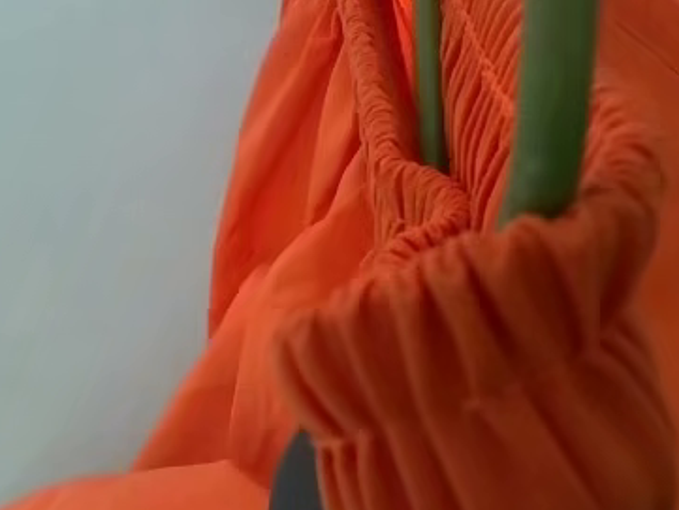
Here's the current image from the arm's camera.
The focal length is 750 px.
| the waistband at (484, 450) z-depth | 66 millimeters. |
| distance between the surface at (296, 367) and the waistband at (484, 450) | 19 millimeters. |
| the surface at (469, 399) z-depth | 67 millimeters. |
| the surface at (480, 431) depth (from camera) | 66 millimeters. |
